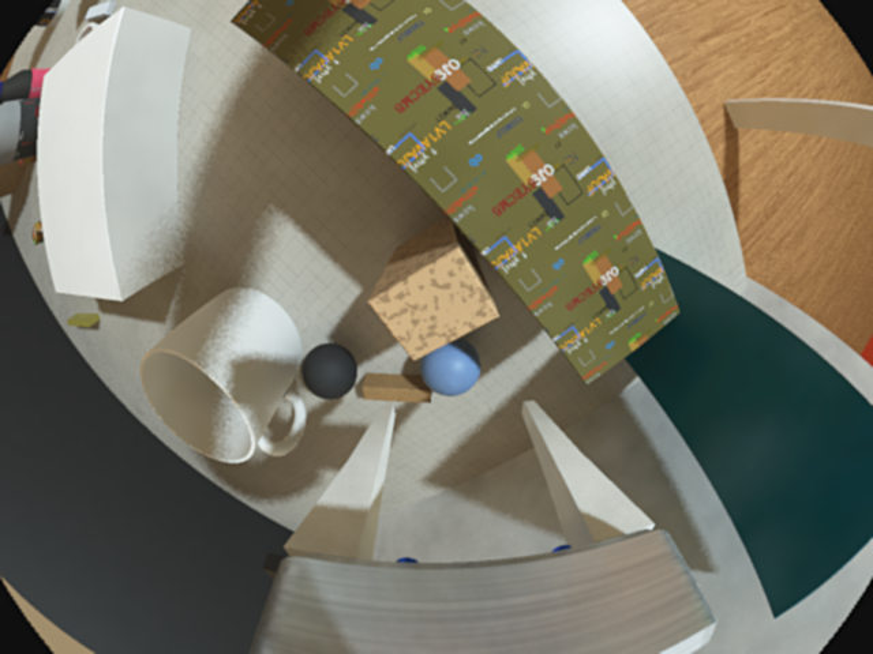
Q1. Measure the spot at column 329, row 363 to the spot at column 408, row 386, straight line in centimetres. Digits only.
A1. 6.4

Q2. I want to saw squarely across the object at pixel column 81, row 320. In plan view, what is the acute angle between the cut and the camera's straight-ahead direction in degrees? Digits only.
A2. 1

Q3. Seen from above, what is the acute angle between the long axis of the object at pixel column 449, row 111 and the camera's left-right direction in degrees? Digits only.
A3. 48

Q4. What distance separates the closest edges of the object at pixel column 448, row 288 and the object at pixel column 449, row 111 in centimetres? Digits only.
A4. 0.4

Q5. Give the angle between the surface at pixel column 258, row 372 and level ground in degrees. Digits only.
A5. 90

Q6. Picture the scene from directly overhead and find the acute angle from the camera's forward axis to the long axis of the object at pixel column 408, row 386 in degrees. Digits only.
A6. 89

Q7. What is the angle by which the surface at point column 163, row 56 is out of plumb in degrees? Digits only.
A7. 0

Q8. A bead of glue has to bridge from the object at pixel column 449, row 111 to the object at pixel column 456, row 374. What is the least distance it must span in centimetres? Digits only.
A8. 5.1

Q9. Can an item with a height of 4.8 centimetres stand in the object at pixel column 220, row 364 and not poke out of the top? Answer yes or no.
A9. Yes

